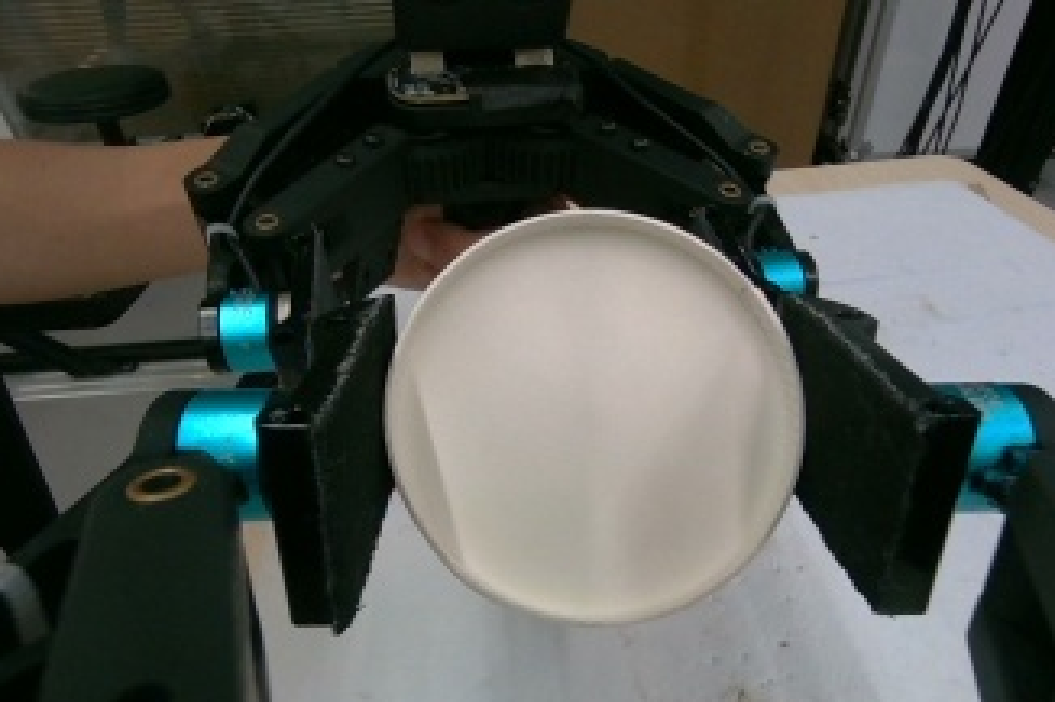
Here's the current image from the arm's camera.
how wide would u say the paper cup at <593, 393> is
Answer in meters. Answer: 0.052 m
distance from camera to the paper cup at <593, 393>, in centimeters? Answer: 9.1 cm
